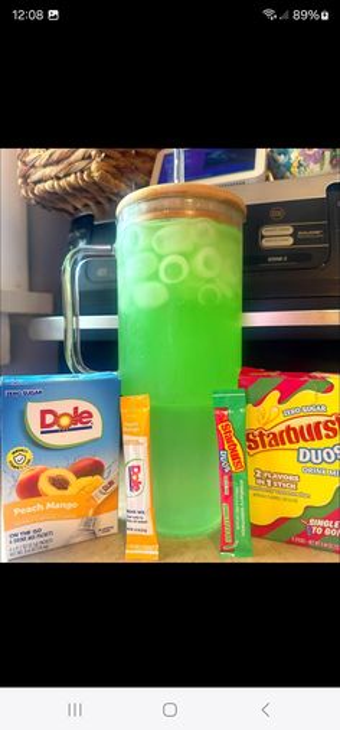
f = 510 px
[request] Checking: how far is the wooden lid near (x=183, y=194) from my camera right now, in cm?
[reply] Roughly 37.8 centimetres
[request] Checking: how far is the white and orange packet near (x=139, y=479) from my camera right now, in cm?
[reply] Roughly 37.7 centimetres
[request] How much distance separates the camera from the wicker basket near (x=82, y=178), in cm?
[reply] Roughly 54.5 centimetres
